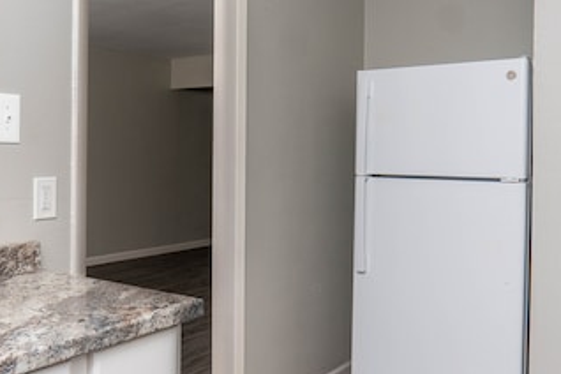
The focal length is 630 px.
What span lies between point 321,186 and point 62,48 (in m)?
1.73

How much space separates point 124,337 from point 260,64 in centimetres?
171

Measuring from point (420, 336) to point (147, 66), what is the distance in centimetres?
533

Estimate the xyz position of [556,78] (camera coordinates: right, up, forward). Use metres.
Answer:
(1.00, 0.40, 2.43)

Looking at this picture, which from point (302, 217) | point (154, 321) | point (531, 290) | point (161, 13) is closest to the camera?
point (154, 321)

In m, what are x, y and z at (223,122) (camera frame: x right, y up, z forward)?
(-0.24, 0.27, 2.58)

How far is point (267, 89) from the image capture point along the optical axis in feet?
9.02

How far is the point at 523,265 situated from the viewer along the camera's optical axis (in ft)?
8.28

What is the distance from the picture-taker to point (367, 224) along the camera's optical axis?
2.86m

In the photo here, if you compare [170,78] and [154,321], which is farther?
[170,78]

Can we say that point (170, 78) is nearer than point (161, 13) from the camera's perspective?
No

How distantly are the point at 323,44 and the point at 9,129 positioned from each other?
191cm

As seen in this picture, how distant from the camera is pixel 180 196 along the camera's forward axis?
7828 mm

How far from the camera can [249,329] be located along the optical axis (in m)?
2.71

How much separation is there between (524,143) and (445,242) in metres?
0.50

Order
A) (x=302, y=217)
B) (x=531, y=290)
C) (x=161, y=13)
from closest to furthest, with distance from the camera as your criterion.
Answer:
(x=531, y=290), (x=302, y=217), (x=161, y=13)

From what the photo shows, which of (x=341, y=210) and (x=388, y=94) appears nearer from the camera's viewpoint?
(x=388, y=94)

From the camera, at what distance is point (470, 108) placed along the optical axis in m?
2.58

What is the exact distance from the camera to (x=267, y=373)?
2.83 meters

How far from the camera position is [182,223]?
788cm

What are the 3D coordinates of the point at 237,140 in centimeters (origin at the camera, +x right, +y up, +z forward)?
(-18, 19, 257)

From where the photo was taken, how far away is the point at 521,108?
2.48m

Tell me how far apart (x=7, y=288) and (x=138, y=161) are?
5.80 m
